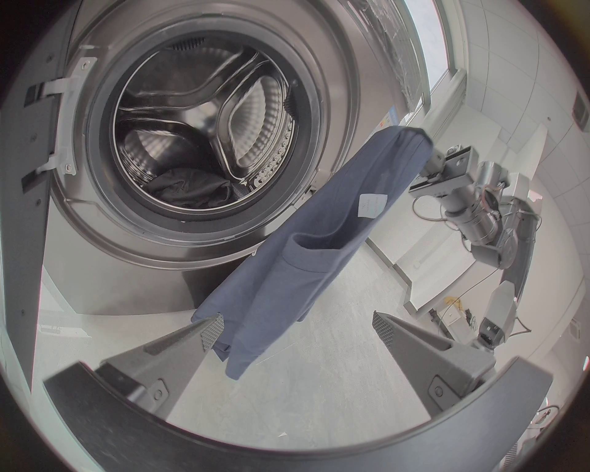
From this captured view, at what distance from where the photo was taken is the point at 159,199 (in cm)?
22.9

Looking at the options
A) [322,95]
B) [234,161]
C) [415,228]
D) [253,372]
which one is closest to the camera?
[322,95]

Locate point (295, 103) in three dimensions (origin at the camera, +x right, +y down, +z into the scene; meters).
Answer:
(0.001, -0.193, 0.192)

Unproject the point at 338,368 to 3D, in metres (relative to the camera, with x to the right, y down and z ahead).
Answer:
(0.178, 0.544, 0.523)

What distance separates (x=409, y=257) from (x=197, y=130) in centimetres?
277.0

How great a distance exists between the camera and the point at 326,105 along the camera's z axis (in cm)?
19.1

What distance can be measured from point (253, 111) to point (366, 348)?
1.116m

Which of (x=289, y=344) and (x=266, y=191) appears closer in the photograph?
(x=266, y=191)

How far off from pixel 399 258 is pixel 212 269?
2.487m

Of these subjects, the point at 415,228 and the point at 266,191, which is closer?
the point at 266,191

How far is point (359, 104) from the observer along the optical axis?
0.202 meters

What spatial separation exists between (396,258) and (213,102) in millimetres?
2587

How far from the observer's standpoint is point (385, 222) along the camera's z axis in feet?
7.214

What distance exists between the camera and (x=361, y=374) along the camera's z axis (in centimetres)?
54.6

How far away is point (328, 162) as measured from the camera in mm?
278

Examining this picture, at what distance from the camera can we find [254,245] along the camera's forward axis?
1.144 feet

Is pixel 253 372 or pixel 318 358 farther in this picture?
pixel 318 358

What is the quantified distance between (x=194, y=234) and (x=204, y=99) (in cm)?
33.6

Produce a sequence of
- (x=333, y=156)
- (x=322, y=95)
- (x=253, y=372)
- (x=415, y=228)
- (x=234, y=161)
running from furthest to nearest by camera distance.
(x=415, y=228)
(x=234, y=161)
(x=253, y=372)
(x=333, y=156)
(x=322, y=95)

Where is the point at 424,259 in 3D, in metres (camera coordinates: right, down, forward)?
(1.940, 0.358, 1.965)

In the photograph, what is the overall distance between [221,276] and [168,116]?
0.422 meters

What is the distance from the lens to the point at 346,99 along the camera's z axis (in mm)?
191

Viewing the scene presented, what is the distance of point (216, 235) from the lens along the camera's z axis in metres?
0.269
